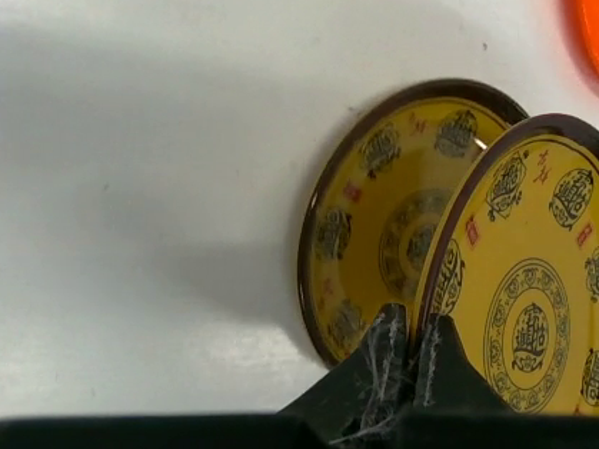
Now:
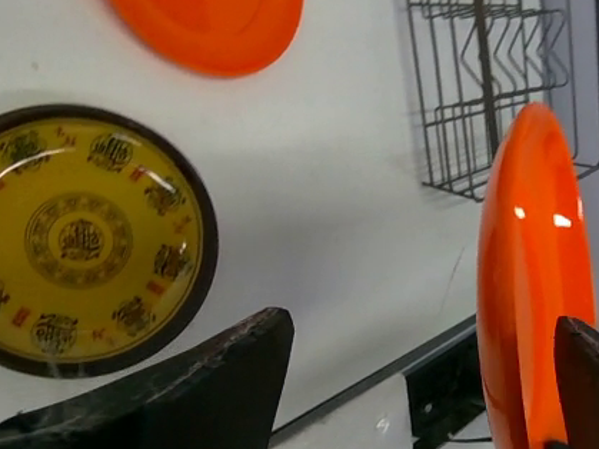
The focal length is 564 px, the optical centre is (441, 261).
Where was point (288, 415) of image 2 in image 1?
out of view
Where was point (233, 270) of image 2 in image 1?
hidden
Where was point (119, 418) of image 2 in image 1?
on the gripper
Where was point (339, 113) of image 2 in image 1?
out of view
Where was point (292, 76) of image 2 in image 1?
out of view
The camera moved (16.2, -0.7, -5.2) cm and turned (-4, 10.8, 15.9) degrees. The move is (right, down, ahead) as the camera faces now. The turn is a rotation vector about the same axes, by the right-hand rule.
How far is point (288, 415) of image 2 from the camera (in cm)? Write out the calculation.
In image 1: out of view, so can't triangulate
Depth ≈ 46.0 cm
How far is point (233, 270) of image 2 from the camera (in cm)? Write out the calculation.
In image 1: hidden, so can't triangulate
Depth ≈ 40.7 cm
